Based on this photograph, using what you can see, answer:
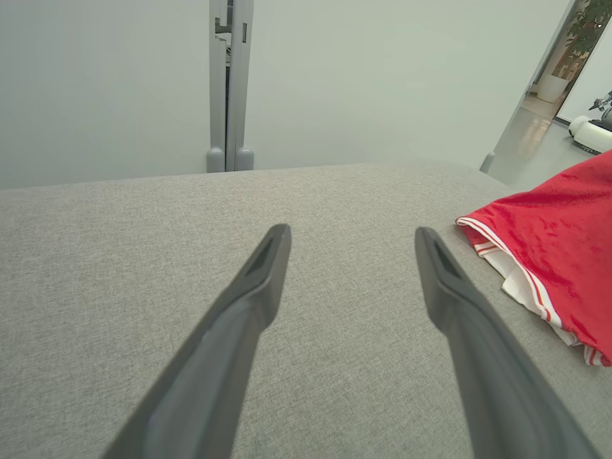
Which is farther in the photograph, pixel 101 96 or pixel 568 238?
pixel 101 96

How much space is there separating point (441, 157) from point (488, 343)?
1130mm

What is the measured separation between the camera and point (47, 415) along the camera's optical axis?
0.565 ft

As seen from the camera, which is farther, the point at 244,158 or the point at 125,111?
the point at 244,158

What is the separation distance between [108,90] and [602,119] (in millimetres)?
3471

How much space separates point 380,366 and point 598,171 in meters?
0.335

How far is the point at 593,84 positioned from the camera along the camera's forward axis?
2638 mm

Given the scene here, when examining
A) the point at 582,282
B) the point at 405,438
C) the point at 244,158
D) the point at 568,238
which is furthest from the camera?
the point at 244,158

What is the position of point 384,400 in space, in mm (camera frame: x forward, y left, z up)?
(202, -52, -113)

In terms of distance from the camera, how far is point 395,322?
0.249 m

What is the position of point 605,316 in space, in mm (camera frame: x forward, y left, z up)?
(261, -288, -85)

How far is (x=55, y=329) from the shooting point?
0.209 m

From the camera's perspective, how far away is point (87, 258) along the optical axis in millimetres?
257

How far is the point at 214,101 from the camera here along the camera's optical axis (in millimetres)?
672

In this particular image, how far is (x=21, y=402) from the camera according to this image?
17.5 cm

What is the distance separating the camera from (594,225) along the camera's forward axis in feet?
0.989

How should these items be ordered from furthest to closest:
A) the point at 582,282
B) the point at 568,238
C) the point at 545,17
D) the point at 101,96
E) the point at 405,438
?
the point at 545,17 → the point at 101,96 → the point at 568,238 → the point at 582,282 → the point at 405,438

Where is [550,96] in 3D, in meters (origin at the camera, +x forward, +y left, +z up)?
(3.192, -2.844, 1.556)

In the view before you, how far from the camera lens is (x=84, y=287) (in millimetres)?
236

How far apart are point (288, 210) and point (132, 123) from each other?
46.7 cm

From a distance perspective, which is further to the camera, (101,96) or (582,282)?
(101,96)

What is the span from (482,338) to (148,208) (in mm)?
325

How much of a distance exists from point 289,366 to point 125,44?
61.3 centimetres
